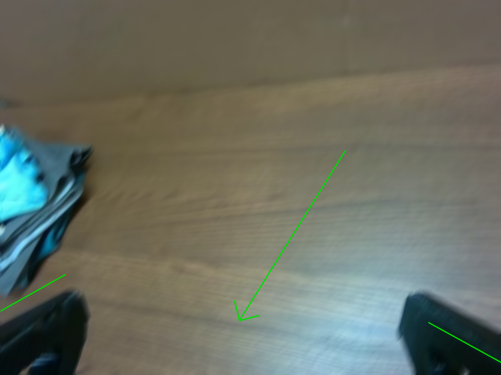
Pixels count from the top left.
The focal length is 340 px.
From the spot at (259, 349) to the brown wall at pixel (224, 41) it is 49.6 centimeters.
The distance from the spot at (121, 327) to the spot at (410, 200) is 45.2 centimeters.
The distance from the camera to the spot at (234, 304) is 46.4 centimeters.
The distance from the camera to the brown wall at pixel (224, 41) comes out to 59.6 centimeters.
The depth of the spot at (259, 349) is 42.7 centimeters.
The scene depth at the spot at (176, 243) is 53.8 centimeters.
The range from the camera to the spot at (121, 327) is 49.2 centimeters.
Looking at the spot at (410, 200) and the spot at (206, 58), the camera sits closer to the spot at (410, 200).
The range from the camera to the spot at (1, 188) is 56.5 centimeters.
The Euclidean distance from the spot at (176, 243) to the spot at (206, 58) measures 34.9 centimeters.
